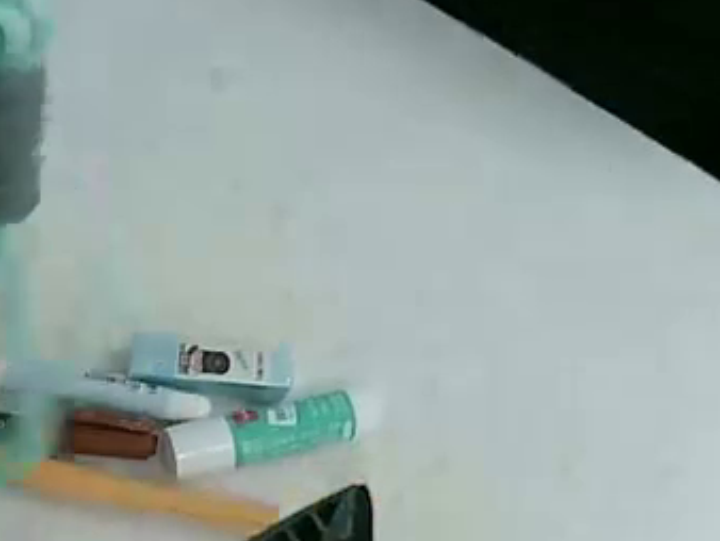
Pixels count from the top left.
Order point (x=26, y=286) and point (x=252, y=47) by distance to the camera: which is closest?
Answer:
point (x=26, y=286)
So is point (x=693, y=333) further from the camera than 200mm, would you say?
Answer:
yes
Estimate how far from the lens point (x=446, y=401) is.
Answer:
around 416mm
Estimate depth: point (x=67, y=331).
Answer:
around 385mm
